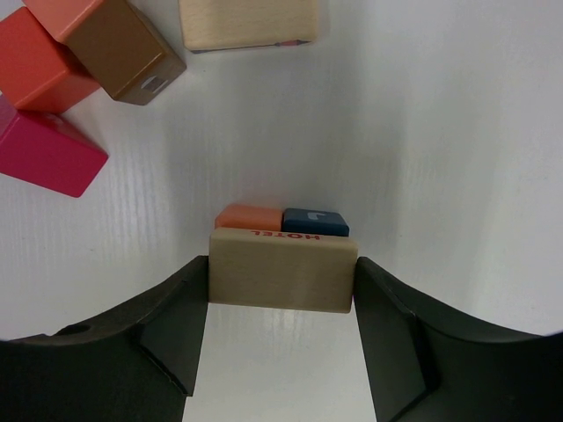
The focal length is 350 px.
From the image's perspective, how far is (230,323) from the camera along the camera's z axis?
19.6cm

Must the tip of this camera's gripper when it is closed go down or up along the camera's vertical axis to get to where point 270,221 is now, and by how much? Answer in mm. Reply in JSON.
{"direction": "up", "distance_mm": 19}

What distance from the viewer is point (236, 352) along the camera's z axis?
0.657 feet

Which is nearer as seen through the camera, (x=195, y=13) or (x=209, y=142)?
(x=195, y=13)

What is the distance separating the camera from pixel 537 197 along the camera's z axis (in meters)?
0.18

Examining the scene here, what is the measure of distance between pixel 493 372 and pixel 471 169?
148 millimetres

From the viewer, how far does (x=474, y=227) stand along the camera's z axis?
18.2 cm

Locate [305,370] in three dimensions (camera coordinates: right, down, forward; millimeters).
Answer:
(10, 91, 202)

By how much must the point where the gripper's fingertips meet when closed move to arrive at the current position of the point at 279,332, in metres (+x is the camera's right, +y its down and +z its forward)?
(-0.002, 0.045, 0.048)

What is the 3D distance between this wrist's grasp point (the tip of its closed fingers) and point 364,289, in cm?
3.8

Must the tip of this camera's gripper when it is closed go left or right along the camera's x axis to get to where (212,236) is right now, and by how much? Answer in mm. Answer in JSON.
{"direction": "left", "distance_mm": 27}

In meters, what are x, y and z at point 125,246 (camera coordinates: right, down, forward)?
(-0.088, 0.017, 0.186)

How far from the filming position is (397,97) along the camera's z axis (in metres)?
0.17

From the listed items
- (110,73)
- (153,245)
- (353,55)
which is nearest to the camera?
(110,73)

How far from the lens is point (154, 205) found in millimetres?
181

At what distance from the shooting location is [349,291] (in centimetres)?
14.2

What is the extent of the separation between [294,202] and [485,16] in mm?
125

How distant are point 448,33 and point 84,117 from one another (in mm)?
181

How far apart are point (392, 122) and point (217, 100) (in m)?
0.09

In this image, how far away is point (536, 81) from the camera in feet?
0.54

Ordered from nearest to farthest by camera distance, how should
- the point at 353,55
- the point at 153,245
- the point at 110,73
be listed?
the point at 110,73 → the point at 353,55 → the point at 153,245

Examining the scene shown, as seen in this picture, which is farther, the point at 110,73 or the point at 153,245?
the point at 153,245

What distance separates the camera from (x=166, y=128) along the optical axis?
172 mm

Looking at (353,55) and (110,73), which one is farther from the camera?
(353,55)

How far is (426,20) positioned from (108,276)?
208 millimetres

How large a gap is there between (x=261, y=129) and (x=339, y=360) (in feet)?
0.45

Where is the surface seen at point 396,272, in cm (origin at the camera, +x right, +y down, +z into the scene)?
(5.9, 3.1, 18.8)
